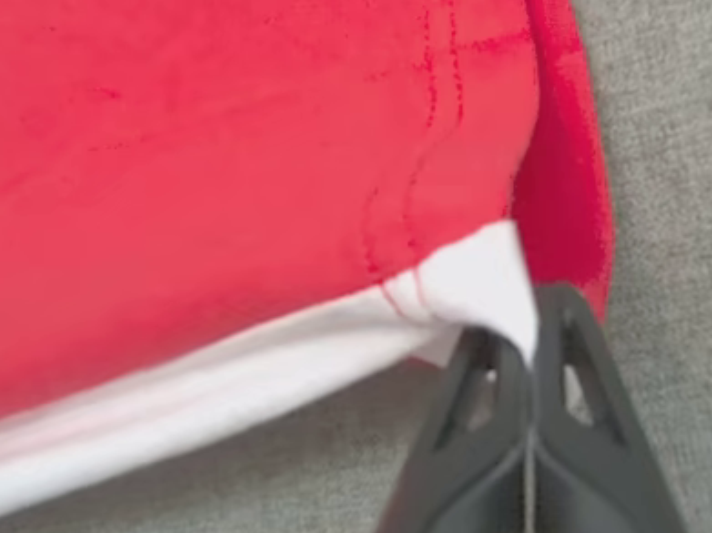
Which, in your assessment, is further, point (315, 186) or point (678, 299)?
point (315, 186)

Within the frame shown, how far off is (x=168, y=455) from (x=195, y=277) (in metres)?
0.030

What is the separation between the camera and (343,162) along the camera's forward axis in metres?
0.151

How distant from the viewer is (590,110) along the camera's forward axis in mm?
136

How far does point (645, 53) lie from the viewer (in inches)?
5.16

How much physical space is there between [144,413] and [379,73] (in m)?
0.070

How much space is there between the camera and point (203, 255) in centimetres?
15.8

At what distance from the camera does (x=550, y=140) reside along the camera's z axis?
0.445 ft

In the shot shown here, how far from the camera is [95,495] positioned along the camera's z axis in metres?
0.175

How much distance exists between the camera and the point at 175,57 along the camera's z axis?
181mm

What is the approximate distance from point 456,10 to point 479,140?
1.06 inches

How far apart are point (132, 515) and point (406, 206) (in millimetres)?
81

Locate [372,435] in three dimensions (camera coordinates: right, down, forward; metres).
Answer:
(0.003, 0.028, 0.149)

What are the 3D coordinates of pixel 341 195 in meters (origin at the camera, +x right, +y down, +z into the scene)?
(-0.002, -0.012, 0.147)

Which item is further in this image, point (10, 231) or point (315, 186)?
point (10, 231)

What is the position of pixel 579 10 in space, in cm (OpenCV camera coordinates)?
(3.6, -4.2, 14.1)

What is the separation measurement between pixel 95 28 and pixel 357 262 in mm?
91

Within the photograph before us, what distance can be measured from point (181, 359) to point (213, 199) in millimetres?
29

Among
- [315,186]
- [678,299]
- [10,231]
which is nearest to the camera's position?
[678,299]

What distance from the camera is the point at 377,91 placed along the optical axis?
0.155 meters

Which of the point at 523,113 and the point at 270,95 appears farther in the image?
the point at 270,95

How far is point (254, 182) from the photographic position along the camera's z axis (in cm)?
16.1

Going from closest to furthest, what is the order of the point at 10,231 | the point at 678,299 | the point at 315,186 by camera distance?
the point at 678,299 < the point at 315,186 < the point at 10,231
